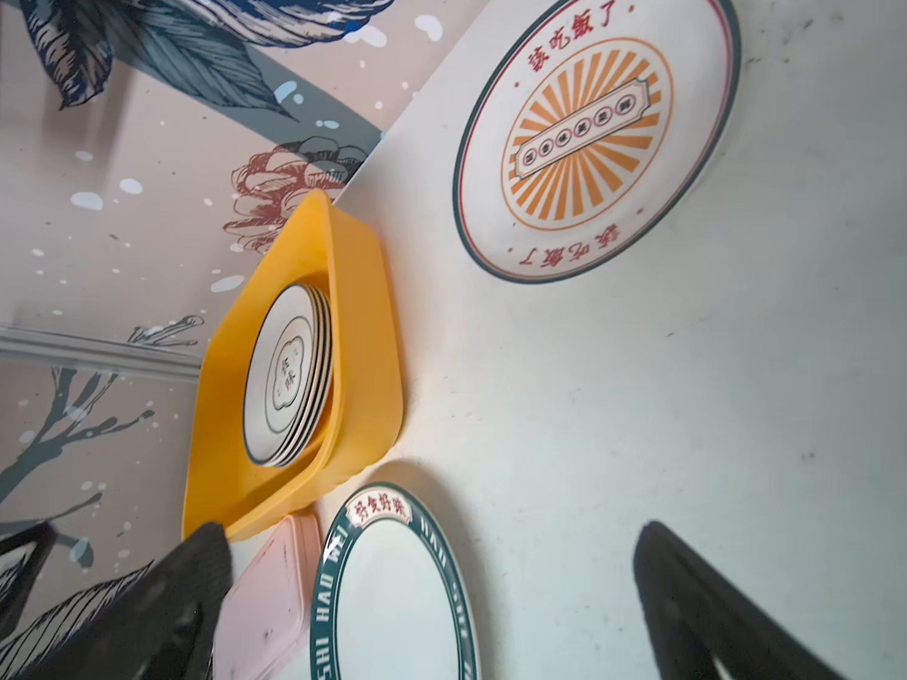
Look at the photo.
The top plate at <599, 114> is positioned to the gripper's right.
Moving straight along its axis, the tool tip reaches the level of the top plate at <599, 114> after 0.201 meters.
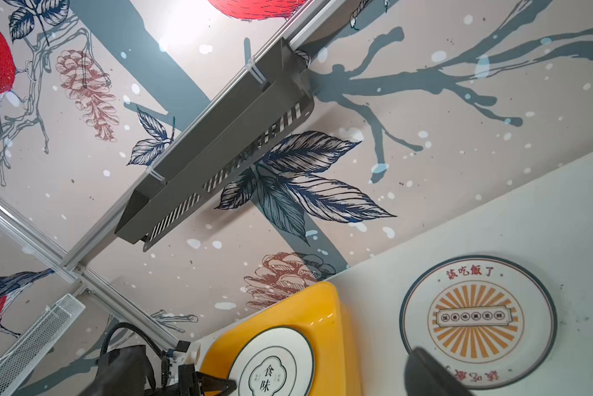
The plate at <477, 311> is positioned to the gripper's right.
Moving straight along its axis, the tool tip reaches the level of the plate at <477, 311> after 0.210 meters.
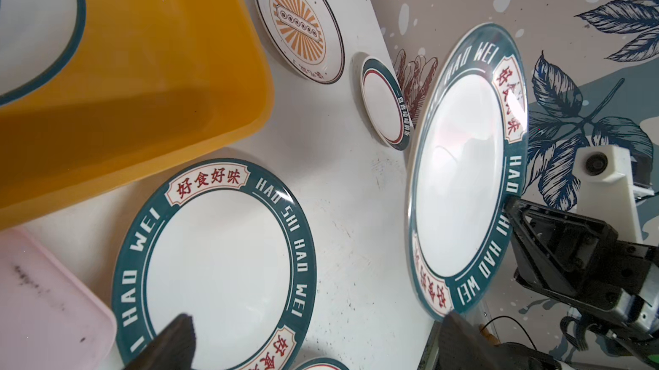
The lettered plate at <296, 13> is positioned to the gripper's left.
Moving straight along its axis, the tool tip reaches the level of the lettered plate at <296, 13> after 0.401 meters.
